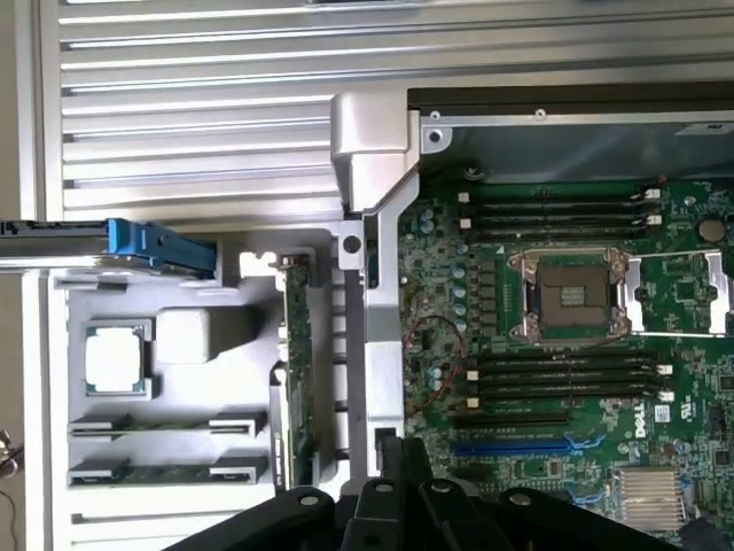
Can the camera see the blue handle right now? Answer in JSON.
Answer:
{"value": true}
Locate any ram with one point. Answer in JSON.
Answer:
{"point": [237, 472]}
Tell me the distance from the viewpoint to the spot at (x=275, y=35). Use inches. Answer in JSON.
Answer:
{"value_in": 15.3}
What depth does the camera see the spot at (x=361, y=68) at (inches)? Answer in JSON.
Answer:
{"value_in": 15.1}
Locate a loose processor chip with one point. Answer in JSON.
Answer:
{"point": [116, 355]}
